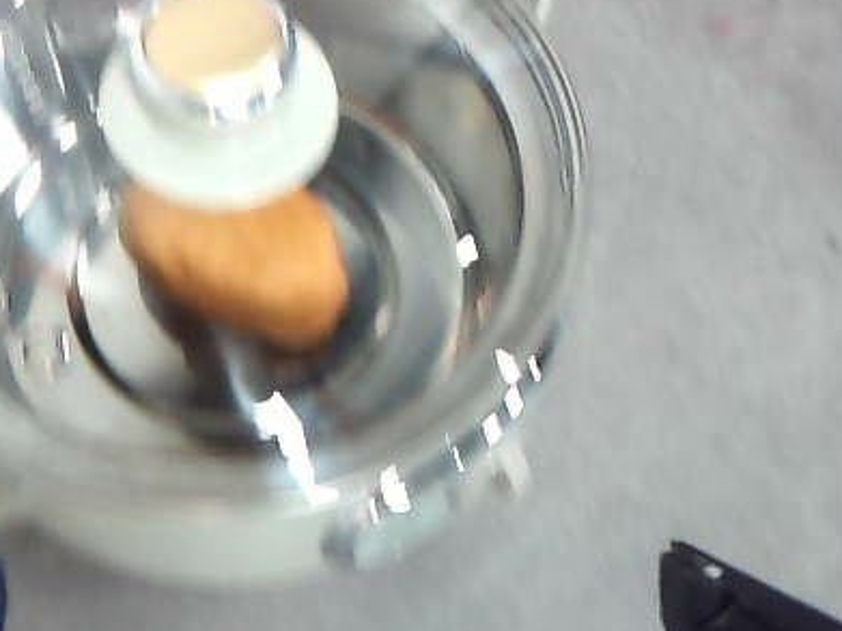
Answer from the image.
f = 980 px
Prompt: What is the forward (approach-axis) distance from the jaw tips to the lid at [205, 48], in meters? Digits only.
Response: 0.167

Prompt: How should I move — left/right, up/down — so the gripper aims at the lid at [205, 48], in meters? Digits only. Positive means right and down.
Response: -0.035, -0.064

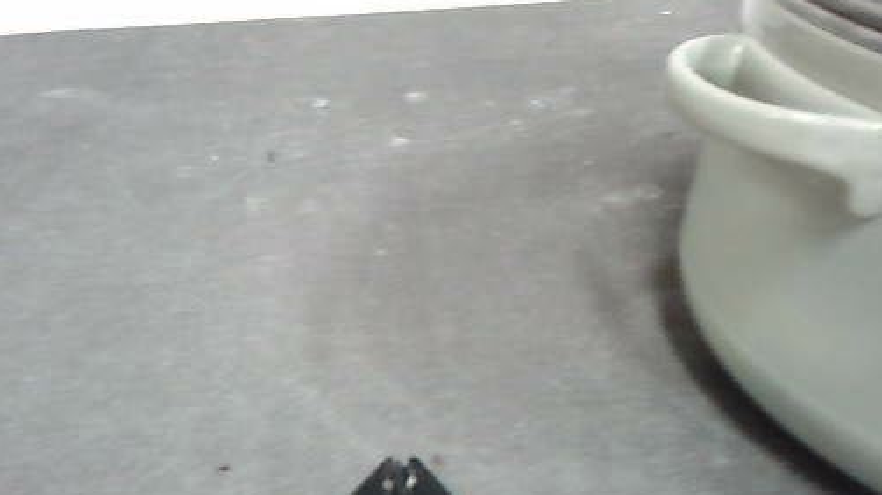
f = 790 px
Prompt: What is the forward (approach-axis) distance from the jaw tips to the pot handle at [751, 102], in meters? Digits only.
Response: 0.086

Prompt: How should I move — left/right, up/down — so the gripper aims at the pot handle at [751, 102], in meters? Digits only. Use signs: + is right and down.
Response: +0.085, -0.054

